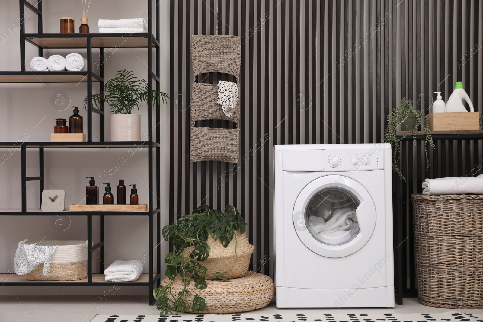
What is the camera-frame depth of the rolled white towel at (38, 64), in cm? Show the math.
Edges: (29, 64), (47, 64)
Physical size parallel to the image plane ~ 11.0 cm
Apparent size = 47 - 29 = 18 px
Focal length ~ 380 px
Depth = focal length * physical size / apparent size = 380 * 11.0 / 18 = 232.2 cm
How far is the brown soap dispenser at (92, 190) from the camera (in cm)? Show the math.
Edges: (91, 176), (92, 204)
Physical size parallel to the image plane ~ 17.8 cm
Apparent size = sqrt((92 - 91)**2 + (204 - 176)**2) = 28 px
Depth = focal length * physical size / apparent size = 380 * 17.8 / 28 = 241.6 cm
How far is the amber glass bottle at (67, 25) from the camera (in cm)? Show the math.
Edges: (67, 16), (67, 33)
Physical size parallel to the image plane ~ 10.5 cm
Apparent size = 33 - 16 = 17 px
Depth = focal length * physical size / apparent size = 380 * 10.5 / 17 = 234.7 cm
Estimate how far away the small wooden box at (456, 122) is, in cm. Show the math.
Edges: (427, 122), (479, 120)
Physical size parallel to the image plane ~ 32.2 cm
Apparent size = sqrt((479 - 427)**2 + (122 - 120)**2) = 52 px
Depth = focal length * physical size / apparent size = 380 * 32.2 / 52 = 235.3 cm
